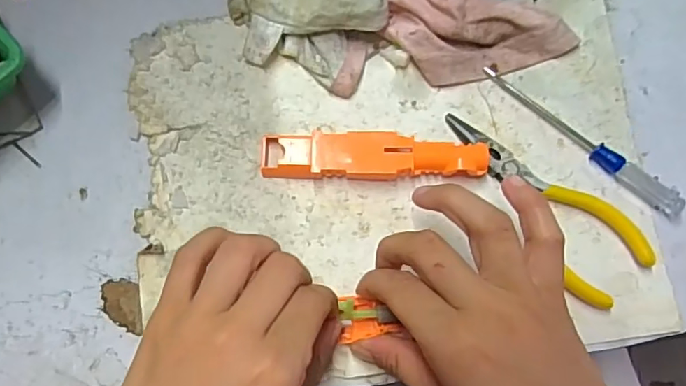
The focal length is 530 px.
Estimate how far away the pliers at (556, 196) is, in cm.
28.7
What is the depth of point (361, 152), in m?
0.280
